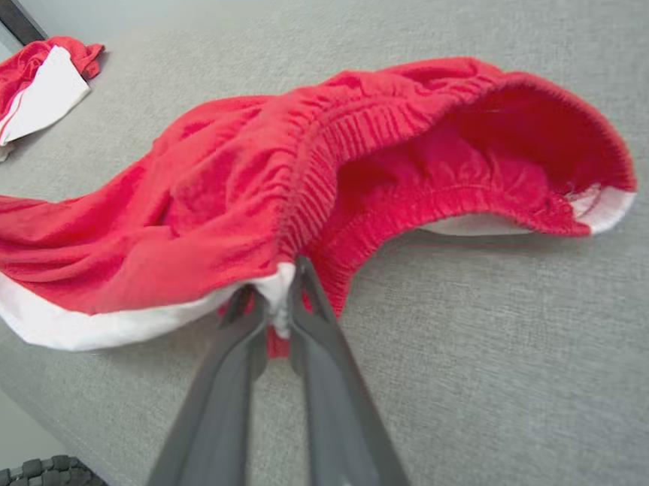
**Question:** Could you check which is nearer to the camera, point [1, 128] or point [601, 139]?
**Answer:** point [601, 139]

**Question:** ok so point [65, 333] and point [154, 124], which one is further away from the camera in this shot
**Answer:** point [154, 124]

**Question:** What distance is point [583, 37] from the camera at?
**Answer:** 9.2 inches

